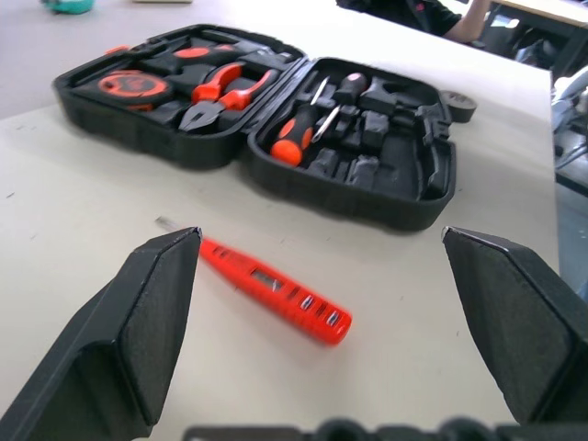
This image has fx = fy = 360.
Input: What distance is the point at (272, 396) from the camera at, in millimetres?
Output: Around 144 millimetres
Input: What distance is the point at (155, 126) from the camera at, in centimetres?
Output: Around 23.5 centimetres
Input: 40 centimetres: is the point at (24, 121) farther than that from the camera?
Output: No
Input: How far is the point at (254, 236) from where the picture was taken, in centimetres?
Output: Around 21.2 centimetres
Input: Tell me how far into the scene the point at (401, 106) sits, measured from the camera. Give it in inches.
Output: Around 14.4 inches
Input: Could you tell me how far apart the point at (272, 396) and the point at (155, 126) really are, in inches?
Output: Around 7.1 inches
